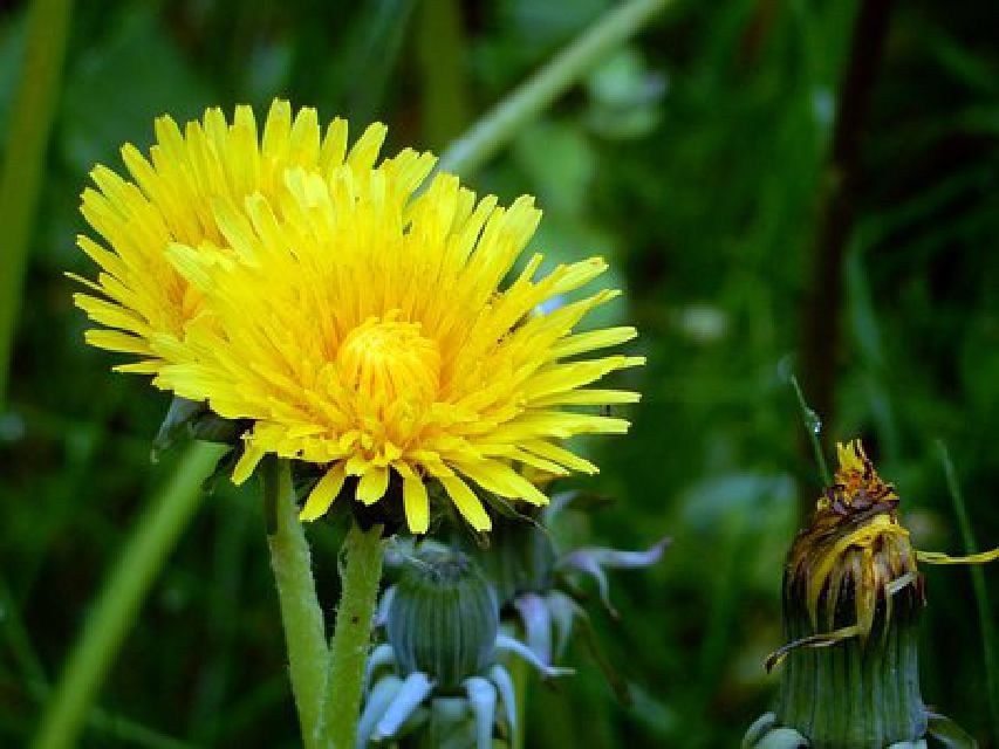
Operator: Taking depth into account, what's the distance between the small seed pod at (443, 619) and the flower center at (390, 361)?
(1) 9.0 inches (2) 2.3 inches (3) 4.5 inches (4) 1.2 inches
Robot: 4
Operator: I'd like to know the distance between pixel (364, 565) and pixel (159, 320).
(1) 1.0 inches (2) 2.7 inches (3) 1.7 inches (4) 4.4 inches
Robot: 1
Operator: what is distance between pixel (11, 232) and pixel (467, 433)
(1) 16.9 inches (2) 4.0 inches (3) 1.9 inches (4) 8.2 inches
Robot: 2
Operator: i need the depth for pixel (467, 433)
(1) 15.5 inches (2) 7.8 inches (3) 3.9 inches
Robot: 2
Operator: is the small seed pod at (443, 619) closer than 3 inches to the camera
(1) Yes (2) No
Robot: 2
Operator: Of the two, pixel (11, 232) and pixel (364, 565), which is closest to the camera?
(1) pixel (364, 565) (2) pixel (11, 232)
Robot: 1
